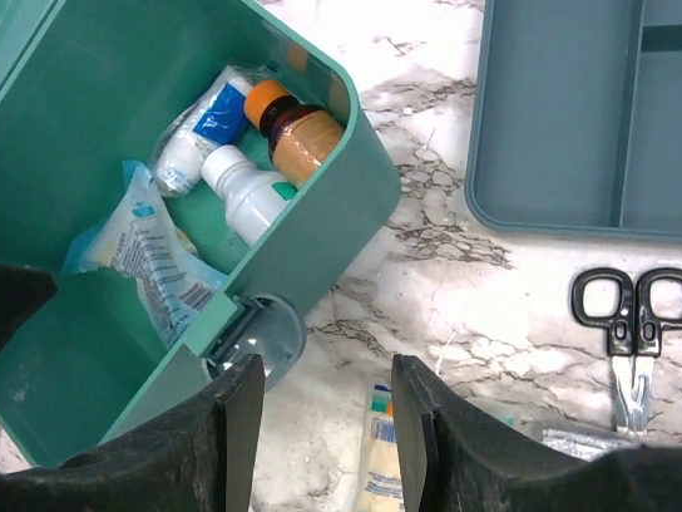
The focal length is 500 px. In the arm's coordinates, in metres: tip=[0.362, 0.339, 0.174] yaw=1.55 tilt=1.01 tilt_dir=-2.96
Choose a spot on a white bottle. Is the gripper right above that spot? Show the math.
White bottle: at (253, 193)
Going straight down, the gripper lands at: (413, 356)
Gap right in the image ≈ -0.079 m
Gap up in the image ≈ 0.091 m
Image right, in the arm's axes = (cos(yaw), sin(yaw)) = (cos(1.55), sin(1.55)) = (0.021, 1.000)
Image up, in the arm's axes = (-sin(yaw), cos(yaw)) = (-1.000, 0.021)
Move = gap right * image right + gap up * image up = -0.079 * (0.021, 1.000) + 0.091 * (-1.000, 0.021) = (-0.093, -0.077) m
New position = tip + move = (0.362, 0.339) + (-0.093, -0.077) = (0.269, 0.262) m
Length of the move = sqrt((-0.093)^2 + (-0.077)^2) = 0.121 m
Lined up (within 0.02 m)? 0.121 >= 0.02, so no
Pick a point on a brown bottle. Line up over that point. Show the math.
Brown bottle: at (301, 132)
Going straight down, the gripper lands at: (413, 356)
Gap right in the image ≈ -0.050 m
Gap up in the image ≈ 0.123 m
Image right, in the arm's axes = (cos(yaw), sin(yaw)) = (cos(1.55), sin(1.55)) = (0.021, 1.000)
Image up, in the arm's axes = (-sin(yaw), cos(yaw)) = (-1.000, 0.021)
Move = gap right * image right + gap up * image up = -0.050 * (0.021, 1.000) + 0.123 * (-1.000, 0.021) = (-0.124, -0.047) m
New position = tip + move = (0.362, 0.339) + (-0.124, -0.047) = (0.238, 0.292) m
Length of the move = sqrt((-0.124)^2 + (-0.047)^2) = 0.133 m
Lined up to begin with (within 0.02 m)? 0.133 >= 0.02, so no
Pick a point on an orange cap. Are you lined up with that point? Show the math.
Orange cap: at (267, 90)
Going straight down, the gripper lands at: (413, 356)
Gap right in the image ≈ -0.074 m
Gap up in the image ≈ 0.154 m
Image right, in the arm's axes = (cos(yaw), sin(yaw)) = (cos(1.55), sin(1.55)) = (0.021, 1.000)
Image up, in the arm's axes = (-sin(yaw), cos(yaw)) = (-1.000, 0.021)
Move = gap right * image right + gap up * image up = -0.074 * (0.021, 1.000) + 0.154 * (-1.000, 0.021) = (-0.156, -0.071) m
New position = tip + move = (0.362, 0.339) + (-0.156, -0.071) = (0.206, 0.268) m
Length of the move = sqrt((-0.156)^2 + (-0.071)^2) = 0.171 m
Lined up (within 0.02 m)? 0.171 >= 0.02, so no
